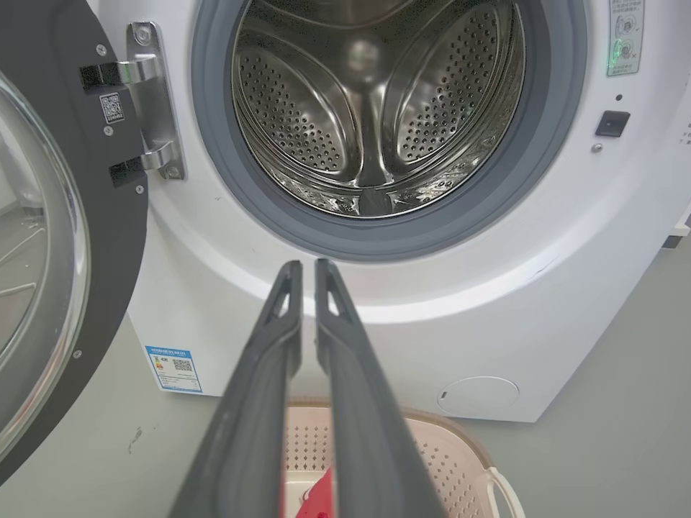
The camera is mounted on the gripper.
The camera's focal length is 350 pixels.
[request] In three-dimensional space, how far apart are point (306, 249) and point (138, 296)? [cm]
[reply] 23.1cm.
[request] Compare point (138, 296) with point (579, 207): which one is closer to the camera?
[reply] Point (579, 207).
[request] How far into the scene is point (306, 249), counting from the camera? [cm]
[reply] 40.8cm.
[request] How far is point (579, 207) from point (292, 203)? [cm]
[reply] 30.6cm.
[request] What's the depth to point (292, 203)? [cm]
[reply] 43.0cm.
